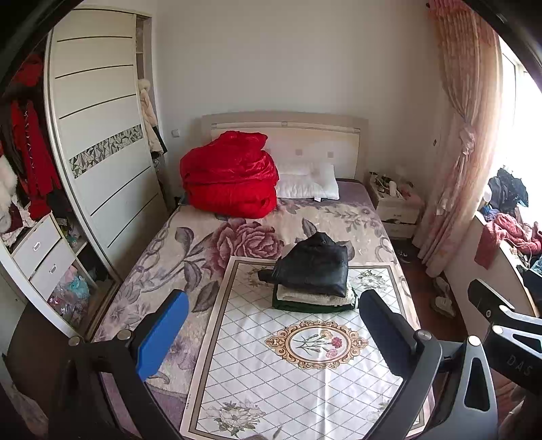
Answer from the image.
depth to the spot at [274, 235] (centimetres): 115.6
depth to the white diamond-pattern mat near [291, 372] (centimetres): 58.5
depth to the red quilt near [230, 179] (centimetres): 116.2
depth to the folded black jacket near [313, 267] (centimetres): 73.7
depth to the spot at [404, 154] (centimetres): 154.0
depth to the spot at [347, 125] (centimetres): 143.8
